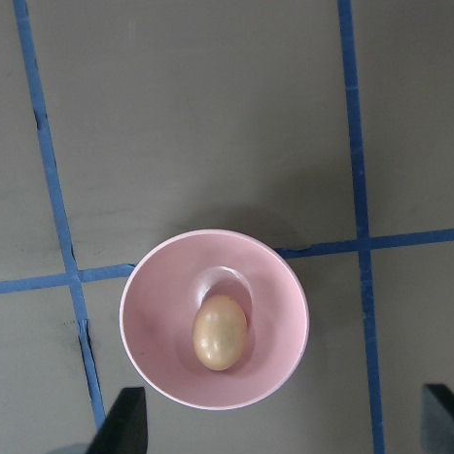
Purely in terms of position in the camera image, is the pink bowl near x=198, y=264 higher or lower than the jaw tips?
Higher.

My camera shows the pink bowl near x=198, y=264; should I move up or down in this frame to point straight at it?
Up.

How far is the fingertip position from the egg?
18.3cm.

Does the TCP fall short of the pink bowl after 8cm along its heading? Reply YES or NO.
YES.

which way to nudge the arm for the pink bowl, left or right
Left.

